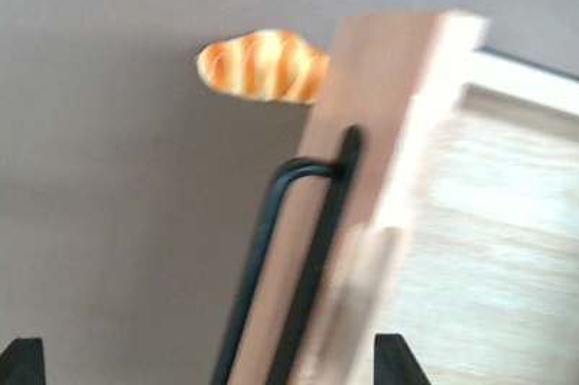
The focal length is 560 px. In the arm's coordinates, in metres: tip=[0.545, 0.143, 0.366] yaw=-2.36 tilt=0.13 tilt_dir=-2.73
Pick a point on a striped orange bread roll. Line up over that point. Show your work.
Striped orange bread roll: at (263, 65)
Where the gripper would land: (184, 115)
Offset right in the picture ≈ 0.067 m
Offset up in the picture ≈ 0.046 m
Picture right, in the arm's axes = (cos(yaw), sin(yaw)) = (cos(-2.36), sin(-2.36)) = (-0.710, -0.704)
Picture up, in the arm's axes = (-sin(yaw), cos(yaw)) = (0.704, -0.710)
Move = offset right × picture right + offset up × picture up = 0.067 × (-0.710, -0.704) + 0.046 × (0.704, -0.710) = (-0.015, -0.080) m
New position = tip + move = (0.545, 0.143) + (-0.015, -0.080) = (0.530, 0.063) m
Distance to move = √((-0.015)² + (-0.080)²) = 0.081 m
Lined up before the move (within 0.02 m)? 0.081 ≥ 0.02, so no
